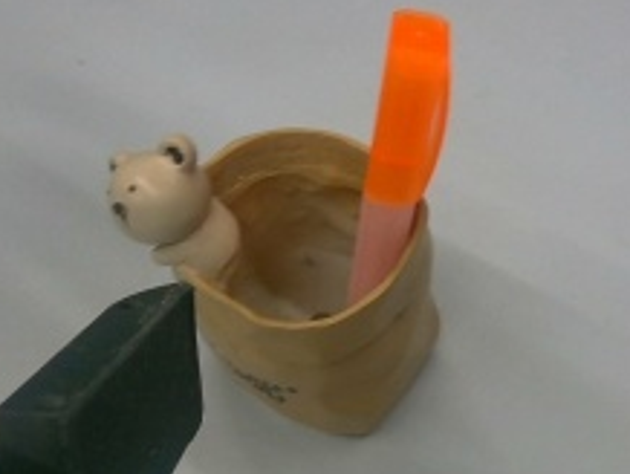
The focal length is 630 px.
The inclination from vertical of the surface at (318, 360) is 0°.
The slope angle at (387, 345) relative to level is 88°.
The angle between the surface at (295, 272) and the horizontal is 56°.
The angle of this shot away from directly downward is 41°.
